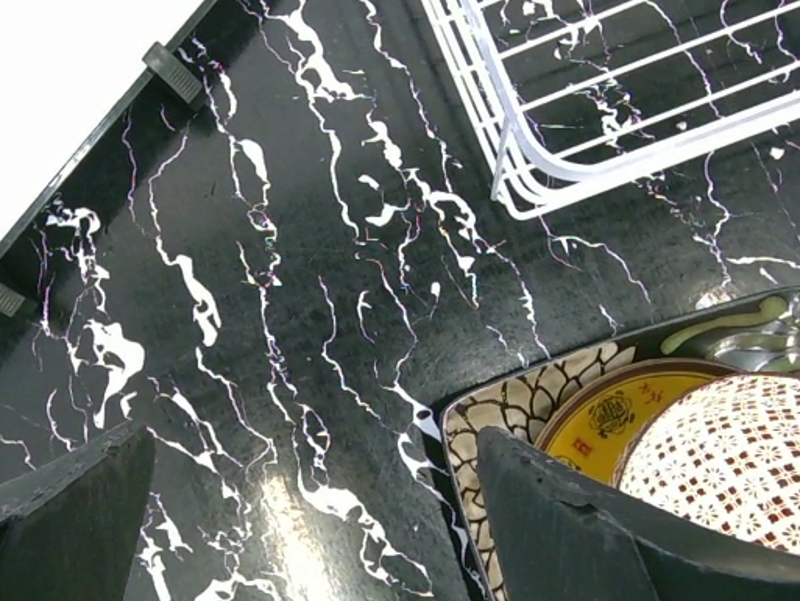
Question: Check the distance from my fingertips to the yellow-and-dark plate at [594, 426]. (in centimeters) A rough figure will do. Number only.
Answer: 19

